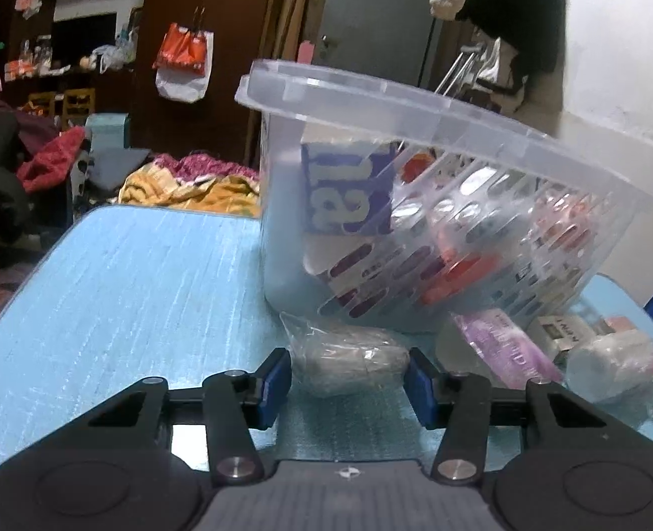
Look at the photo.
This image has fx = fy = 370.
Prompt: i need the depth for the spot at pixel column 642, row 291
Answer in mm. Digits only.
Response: 638

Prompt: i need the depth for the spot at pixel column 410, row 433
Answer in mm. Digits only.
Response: 158

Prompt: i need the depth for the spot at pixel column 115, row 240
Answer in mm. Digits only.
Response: 245

